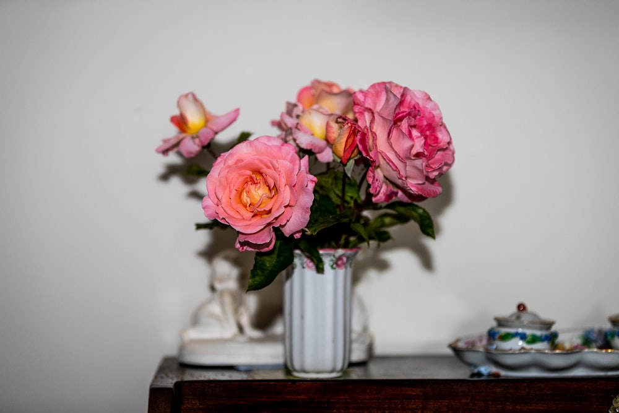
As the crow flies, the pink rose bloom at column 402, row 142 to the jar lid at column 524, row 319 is 26.2 cm.
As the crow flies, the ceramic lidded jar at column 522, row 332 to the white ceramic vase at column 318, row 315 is 21.6 cm.
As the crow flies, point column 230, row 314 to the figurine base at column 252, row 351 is 5.8 cm.
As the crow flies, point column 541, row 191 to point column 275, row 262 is 43.3 cm.
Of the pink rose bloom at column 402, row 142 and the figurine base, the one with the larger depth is the figurine base.
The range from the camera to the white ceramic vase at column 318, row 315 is 99.8 cm.
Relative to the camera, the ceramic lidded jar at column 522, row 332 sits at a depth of 103.4 cm.
